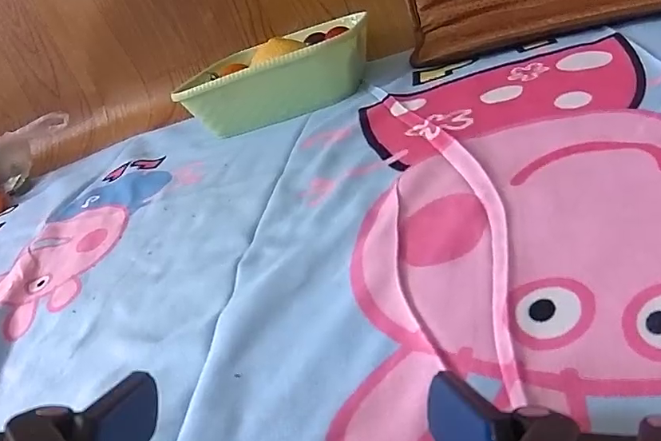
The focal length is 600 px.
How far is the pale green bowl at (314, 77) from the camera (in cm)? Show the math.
Real size ≈ 16.0 cm
Opposite edges: (189, 111), (365, 49)
Apparent size = sqrt((365 - 189)^2 + (111 - 49)^2) = 187 px
Depth = focal length * real size / apparent size = 600 * 16.0 / 187 = 51.3 cm
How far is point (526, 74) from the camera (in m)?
0.374
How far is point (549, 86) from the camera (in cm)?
33.8
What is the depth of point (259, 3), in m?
0.621
